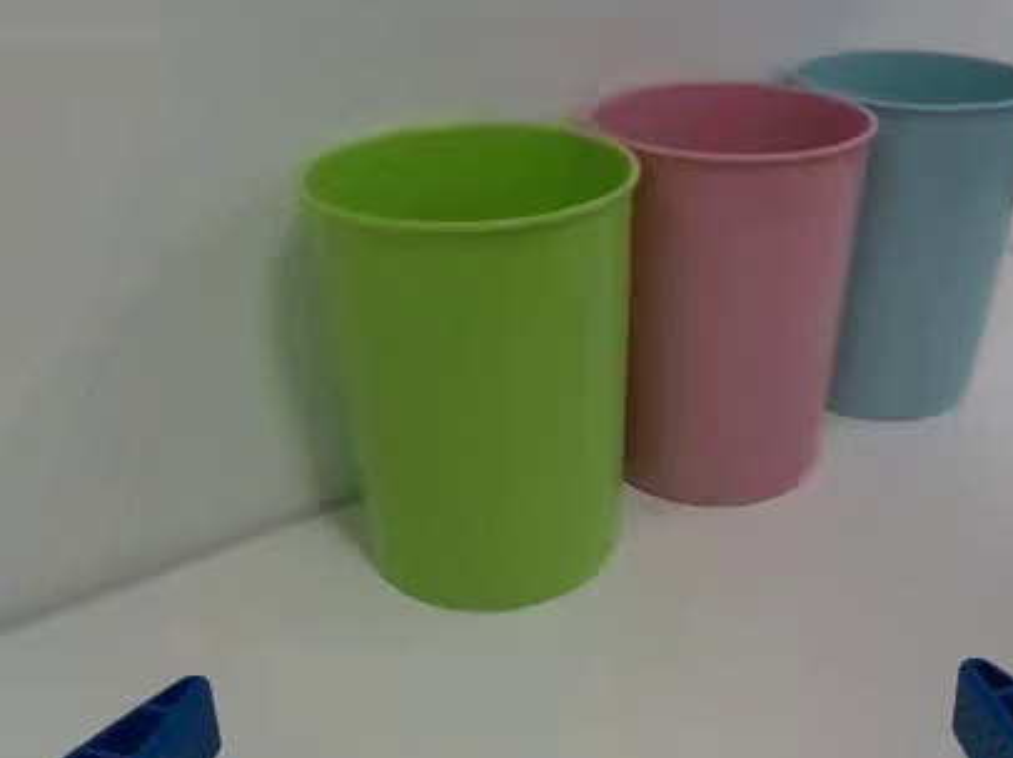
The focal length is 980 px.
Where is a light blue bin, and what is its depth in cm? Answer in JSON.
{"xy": [931, 230], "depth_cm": 61.9}
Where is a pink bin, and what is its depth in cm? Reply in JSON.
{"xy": [729, 283], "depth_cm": 53.6}
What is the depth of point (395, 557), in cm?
53.5
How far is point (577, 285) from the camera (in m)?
0.453
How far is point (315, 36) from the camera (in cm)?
49.2
